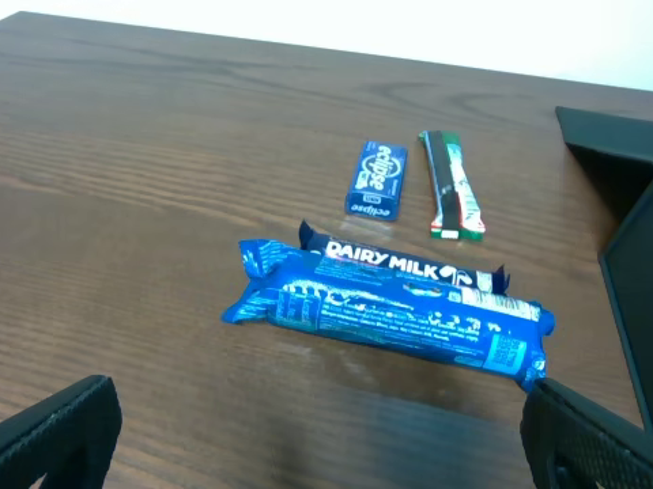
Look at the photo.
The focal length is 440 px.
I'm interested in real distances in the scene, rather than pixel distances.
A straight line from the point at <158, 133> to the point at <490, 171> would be 31.4 cm long.
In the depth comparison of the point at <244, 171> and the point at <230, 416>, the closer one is the point at <230, 416>.
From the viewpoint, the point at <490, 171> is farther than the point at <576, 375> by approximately 14.6 cm.
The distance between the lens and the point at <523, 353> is 23.4 cm.
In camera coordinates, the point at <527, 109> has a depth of 49.8 cm.
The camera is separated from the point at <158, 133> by 42.0 cm.
